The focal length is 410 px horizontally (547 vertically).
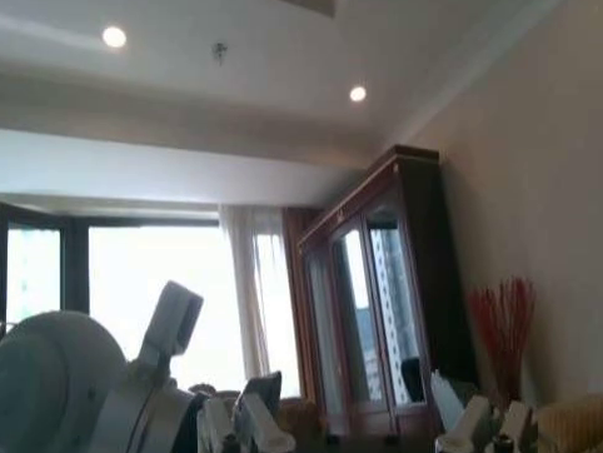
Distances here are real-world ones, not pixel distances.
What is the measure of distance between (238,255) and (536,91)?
2654 millimetres

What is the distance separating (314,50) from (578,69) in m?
1.51

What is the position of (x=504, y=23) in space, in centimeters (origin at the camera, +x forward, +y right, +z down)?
(251.8, 127.7, -95.9)

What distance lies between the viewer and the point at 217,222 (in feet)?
13.54

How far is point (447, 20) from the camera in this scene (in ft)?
8.40

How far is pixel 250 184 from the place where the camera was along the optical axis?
3.49 m

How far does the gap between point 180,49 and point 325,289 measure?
6.321 ft

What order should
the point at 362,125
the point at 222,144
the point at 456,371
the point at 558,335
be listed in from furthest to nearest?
the point at 362,125 → the point at 222,144 → the point at 456,371 → the point at 558,335

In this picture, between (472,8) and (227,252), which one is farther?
(227,252)

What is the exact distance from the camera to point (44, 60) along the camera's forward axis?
238.6 centimetres

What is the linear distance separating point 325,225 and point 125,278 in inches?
70.51

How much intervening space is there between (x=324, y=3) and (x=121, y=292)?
2.53 metres

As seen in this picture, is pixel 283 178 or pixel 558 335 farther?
pixel 283 178

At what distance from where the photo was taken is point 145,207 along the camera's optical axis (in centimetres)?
377.8

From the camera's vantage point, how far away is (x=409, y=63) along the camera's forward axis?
2.87 metres

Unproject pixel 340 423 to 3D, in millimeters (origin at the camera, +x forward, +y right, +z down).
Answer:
(3332, 327, 1236)

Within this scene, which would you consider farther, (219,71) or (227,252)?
(227,252)

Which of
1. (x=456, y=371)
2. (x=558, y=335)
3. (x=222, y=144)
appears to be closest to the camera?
(x=558, y=335)

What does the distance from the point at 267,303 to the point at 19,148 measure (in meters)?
2.10

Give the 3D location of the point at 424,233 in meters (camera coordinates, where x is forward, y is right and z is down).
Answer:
(2.749, 0.844, 0.035)

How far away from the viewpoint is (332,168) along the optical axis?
3.45m

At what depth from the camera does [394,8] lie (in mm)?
2423

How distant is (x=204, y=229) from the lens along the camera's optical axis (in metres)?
4.08
